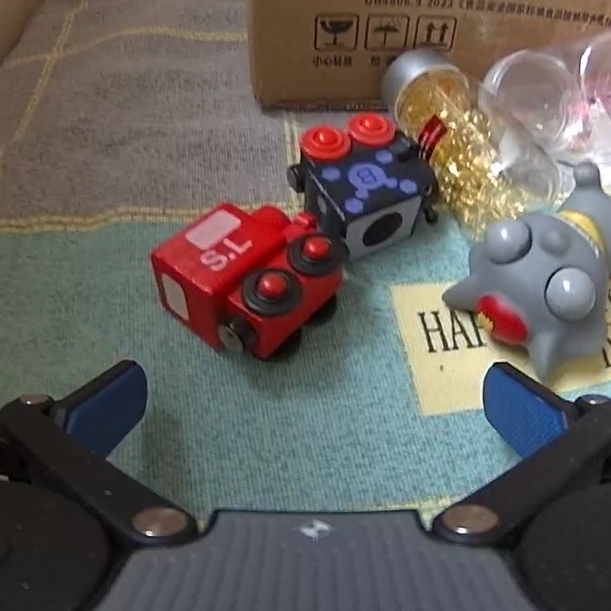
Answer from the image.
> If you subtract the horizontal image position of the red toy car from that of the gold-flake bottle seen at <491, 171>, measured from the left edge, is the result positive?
Yes
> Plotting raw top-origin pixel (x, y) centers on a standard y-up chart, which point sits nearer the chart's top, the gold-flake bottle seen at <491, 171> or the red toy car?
The red toy car
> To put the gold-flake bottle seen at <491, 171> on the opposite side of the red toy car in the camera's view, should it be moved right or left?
Left
